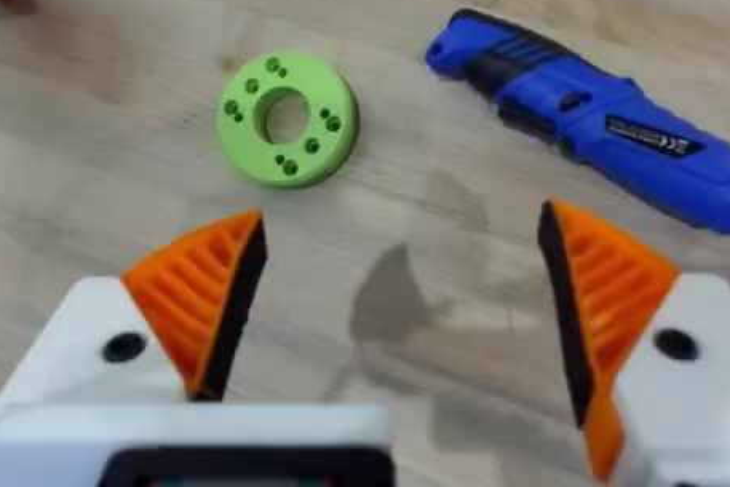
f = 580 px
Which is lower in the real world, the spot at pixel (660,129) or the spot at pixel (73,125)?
The spot at pixel (73,125)
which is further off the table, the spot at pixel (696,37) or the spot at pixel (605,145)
The spot at pixel (605,145)
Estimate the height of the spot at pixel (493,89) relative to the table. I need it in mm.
Approximately 29 mm
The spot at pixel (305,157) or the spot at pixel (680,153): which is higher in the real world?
The spot at pixel (680,153)
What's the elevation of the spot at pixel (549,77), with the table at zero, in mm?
Approximately 38 mm
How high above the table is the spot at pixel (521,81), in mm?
Approximately 36 mm
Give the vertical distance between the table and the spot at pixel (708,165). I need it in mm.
Approximately 47 mm
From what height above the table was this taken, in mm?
Approximately 365 mm
